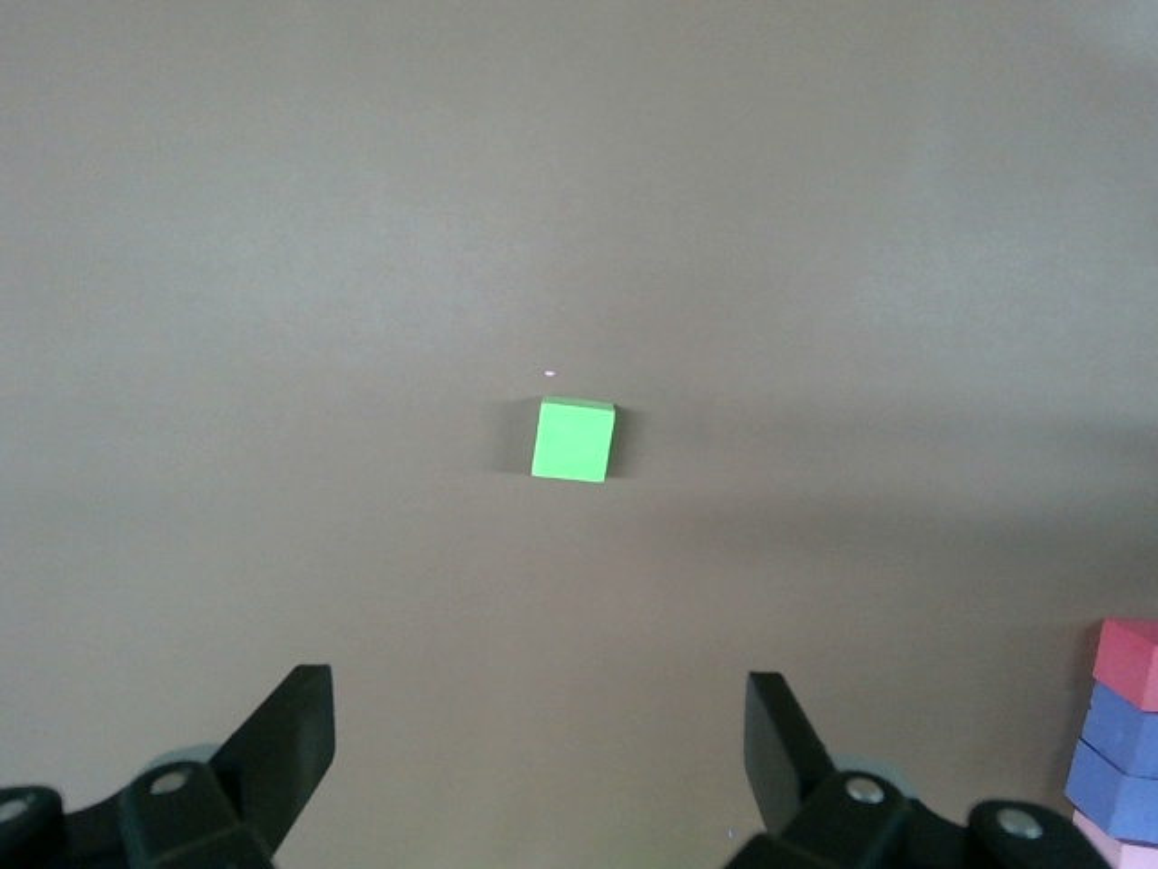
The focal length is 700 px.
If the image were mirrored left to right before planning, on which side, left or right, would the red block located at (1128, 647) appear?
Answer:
Left
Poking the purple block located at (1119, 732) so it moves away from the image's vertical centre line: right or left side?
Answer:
Left
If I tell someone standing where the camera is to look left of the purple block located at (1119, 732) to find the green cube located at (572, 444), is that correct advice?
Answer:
Yes
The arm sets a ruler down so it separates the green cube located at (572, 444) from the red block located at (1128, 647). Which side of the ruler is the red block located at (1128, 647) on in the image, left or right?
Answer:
Right
